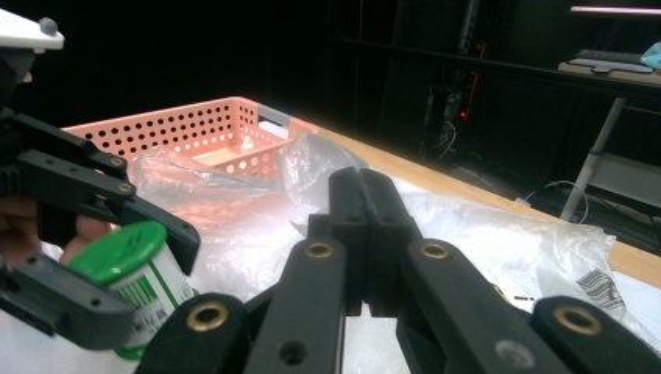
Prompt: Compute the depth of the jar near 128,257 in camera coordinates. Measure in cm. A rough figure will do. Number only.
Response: 12

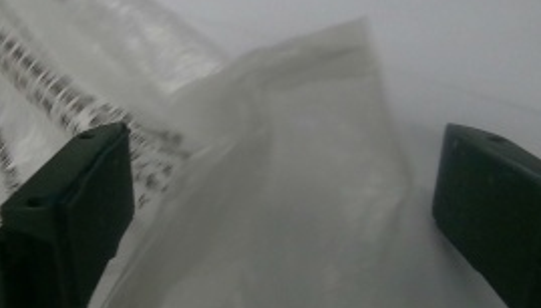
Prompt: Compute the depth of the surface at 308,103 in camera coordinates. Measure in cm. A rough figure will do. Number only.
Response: 13

